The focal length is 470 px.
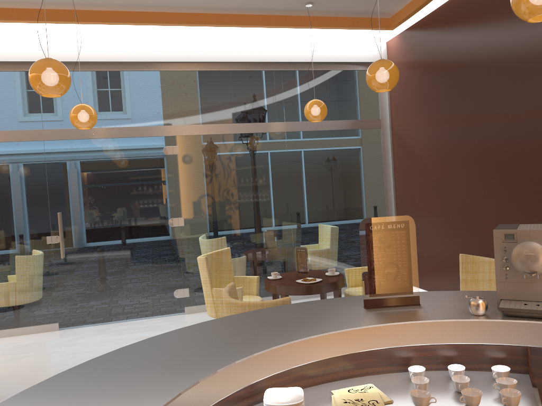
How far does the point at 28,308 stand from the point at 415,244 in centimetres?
560

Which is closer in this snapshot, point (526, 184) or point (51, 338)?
point (526, 184)

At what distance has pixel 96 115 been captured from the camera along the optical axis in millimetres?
5345

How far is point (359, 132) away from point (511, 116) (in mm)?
2699

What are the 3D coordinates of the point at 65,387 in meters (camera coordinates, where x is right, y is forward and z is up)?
(-0.64, 1.46, -0.58)

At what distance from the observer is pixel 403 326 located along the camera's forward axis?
6.25 feet

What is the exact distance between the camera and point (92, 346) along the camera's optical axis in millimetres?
5406

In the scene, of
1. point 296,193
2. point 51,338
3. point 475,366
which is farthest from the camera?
point 296,193

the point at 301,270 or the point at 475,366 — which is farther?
the point at 301,270

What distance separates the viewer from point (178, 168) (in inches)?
257

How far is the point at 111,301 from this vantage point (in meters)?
6.33

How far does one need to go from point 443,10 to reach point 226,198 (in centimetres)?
371

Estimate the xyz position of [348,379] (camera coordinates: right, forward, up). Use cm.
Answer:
(34, 206, -77)

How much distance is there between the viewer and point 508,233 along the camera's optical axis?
196cm

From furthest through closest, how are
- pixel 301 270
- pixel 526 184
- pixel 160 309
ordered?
1. pixel 160 309
2. pixel 301 270
3. pixel 526 184

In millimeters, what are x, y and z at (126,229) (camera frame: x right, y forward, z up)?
(-1965, 6370, -363)

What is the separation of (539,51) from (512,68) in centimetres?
40

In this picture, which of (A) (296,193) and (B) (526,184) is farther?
(A) (296,193)

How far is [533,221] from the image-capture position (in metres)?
4.49

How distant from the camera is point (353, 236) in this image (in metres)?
7.19

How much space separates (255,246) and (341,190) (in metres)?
1.58

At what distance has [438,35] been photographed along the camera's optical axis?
5.90m

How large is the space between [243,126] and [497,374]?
531cm
